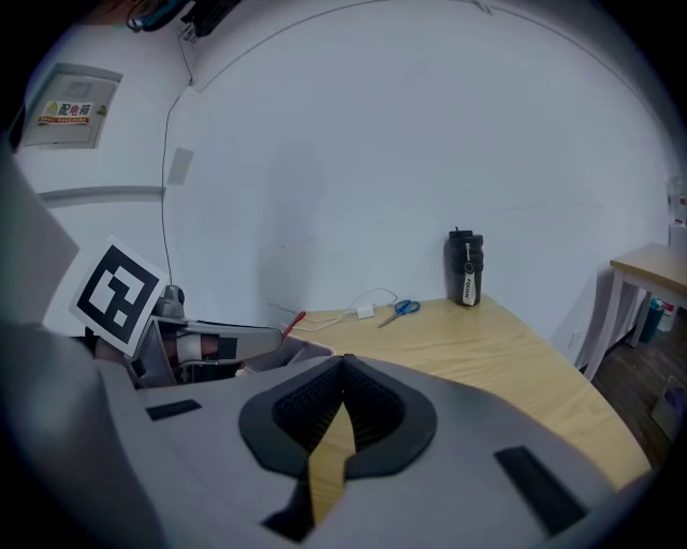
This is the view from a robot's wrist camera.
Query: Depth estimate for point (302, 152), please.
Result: 43.0 centimeters
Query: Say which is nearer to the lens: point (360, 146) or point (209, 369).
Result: point (209, 369)
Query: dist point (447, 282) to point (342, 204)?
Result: 37.5 centimeters
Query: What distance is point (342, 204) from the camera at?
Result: 44.4 centimeters
